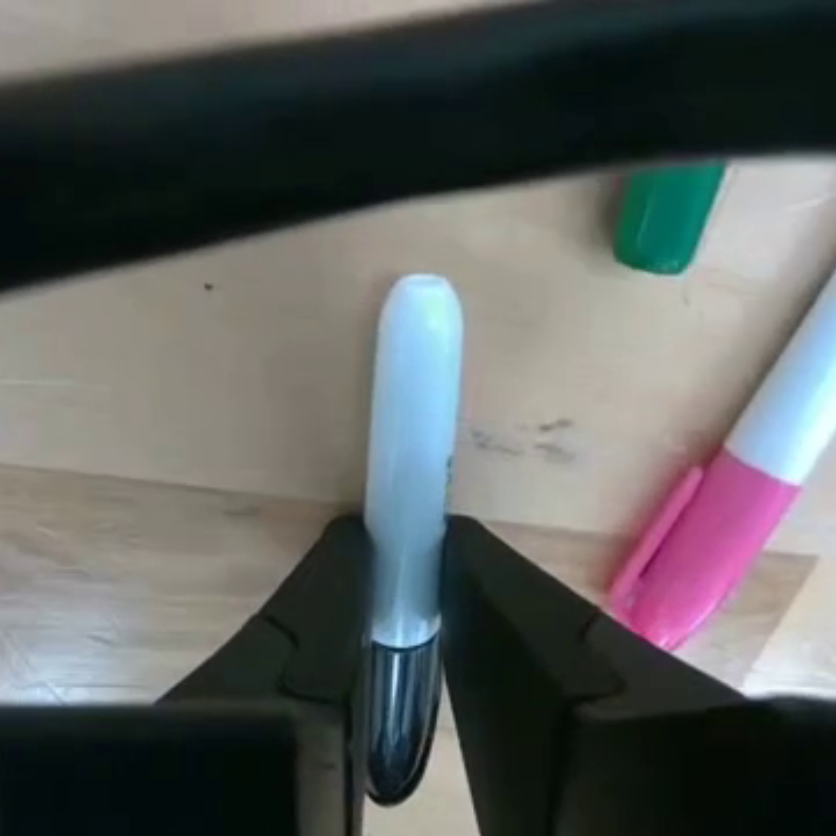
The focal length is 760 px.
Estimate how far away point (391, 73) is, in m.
0.081
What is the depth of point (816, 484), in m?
0.127
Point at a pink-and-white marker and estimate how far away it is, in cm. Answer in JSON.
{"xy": [709, 532], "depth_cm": 11.6}
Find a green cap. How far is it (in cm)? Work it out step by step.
Position in the image: (667, 193)
Edge pixels: (644, 271), (680, 165)
Apparent span = √((680 − 644)² + (271 − 165)²) = 112 px
Real span ≈ 1.3 cm
Depth = focal length × real span / apparent span = 760 × 1.3 / 112 = 8.8 cm
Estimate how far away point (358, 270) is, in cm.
9.2
